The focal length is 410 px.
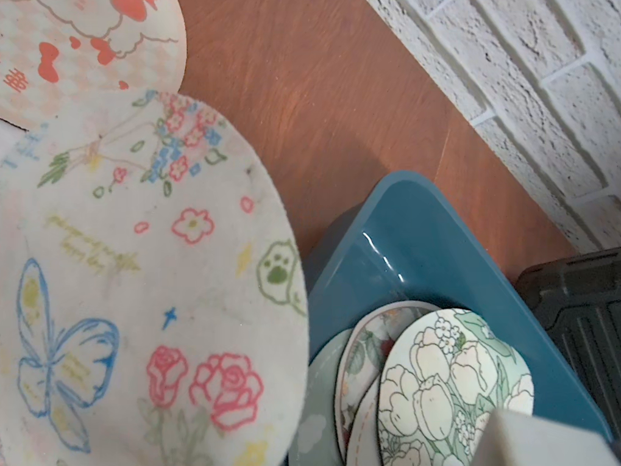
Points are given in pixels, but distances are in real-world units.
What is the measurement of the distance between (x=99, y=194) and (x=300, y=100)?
272mm

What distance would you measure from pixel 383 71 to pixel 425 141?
0.082 meters

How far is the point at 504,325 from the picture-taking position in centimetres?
39.1

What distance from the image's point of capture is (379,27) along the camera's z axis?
0.473 meters

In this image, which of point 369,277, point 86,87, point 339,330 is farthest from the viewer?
point 369,277

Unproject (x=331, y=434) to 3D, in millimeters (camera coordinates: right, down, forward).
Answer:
(14, 140, 301)

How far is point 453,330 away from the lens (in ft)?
1.236

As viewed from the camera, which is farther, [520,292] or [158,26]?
[520,292]

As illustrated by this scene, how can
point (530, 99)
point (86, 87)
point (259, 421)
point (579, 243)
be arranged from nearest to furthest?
point (259, 421), point (86, 87), point (530, 99), point (579, 243)

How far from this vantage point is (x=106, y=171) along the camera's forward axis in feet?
0.404

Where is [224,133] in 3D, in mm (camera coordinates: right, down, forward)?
(-25, -26, 116)

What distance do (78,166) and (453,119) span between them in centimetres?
47.1

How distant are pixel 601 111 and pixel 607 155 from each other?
60mm

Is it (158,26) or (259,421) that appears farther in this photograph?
(158,26)

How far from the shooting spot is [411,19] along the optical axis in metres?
0.492

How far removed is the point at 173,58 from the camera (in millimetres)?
294

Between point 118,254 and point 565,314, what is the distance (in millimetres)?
464

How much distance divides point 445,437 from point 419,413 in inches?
1.17

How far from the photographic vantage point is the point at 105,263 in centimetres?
11.2

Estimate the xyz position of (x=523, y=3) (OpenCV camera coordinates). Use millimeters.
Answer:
(195, -202, 466)

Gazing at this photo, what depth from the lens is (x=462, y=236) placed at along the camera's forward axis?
0.352m

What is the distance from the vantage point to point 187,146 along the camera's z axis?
11.7 centimetres
